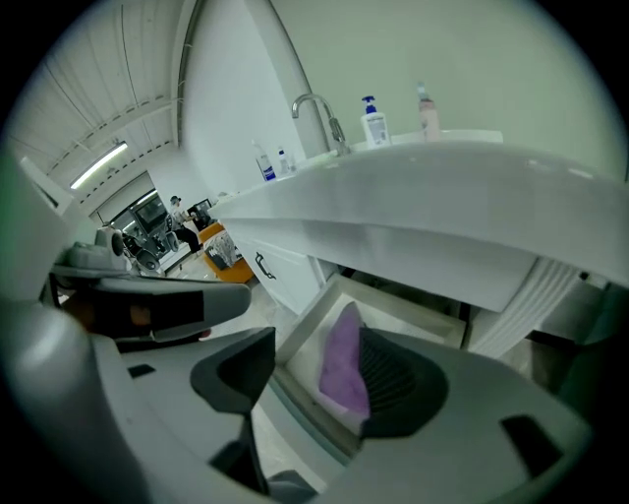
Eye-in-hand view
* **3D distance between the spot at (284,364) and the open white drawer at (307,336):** 7.6 cm
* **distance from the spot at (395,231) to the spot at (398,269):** 4.7 cm
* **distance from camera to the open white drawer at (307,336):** 28.4 cm
